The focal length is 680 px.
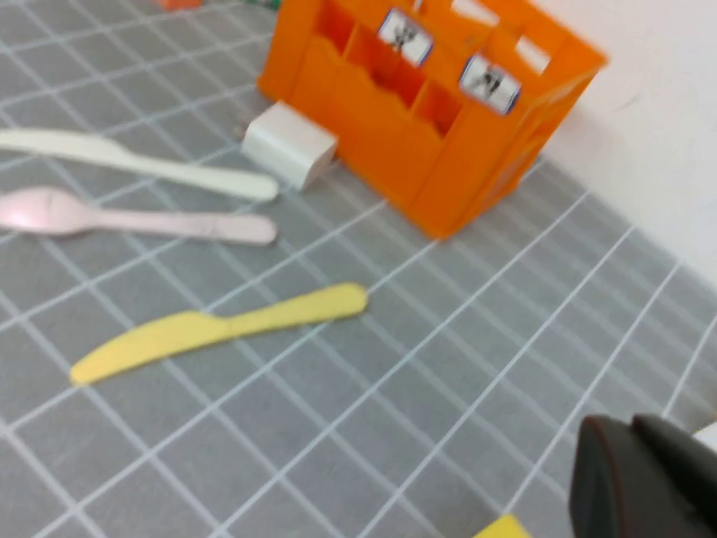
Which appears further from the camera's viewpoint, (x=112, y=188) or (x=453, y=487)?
(x=112, y=188)

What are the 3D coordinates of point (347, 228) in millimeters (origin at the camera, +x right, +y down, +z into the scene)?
(-6, -41, 478)

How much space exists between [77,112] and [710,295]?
0.520 m

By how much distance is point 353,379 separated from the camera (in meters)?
0.395

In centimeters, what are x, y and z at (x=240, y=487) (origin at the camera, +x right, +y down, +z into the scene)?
(-5.6, 9.8, 33.1)

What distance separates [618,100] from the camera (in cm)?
57.2

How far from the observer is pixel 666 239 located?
0.603 m

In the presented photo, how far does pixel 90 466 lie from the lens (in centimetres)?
31.3

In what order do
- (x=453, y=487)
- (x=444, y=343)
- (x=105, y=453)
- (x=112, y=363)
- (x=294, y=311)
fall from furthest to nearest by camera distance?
(x=444, y=343) > (x=294, y=311) > (x=453, y=487) > (x=112, y=363) > (x=105, y=453)

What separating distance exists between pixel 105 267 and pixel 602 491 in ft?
1.107

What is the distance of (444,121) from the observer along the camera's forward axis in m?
0.466

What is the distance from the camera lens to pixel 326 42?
0.475m

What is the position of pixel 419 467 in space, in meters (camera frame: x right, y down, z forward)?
(0.035, 0.100, 0.372)

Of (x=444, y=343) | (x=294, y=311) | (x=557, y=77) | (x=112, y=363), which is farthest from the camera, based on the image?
(x=557, y=77)

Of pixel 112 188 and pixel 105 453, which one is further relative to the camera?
pixel 112 188

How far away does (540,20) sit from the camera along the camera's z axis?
1.732ft

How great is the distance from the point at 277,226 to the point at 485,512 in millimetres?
221

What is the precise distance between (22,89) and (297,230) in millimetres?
202

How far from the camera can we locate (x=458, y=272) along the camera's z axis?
490mm

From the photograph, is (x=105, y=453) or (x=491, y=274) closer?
(x=105, y=453)

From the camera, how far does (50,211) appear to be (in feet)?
1.272

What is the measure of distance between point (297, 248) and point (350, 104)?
118mm

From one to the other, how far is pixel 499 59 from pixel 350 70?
105mm
